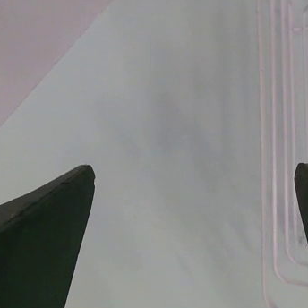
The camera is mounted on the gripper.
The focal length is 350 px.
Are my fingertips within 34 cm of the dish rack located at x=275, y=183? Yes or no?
Yes
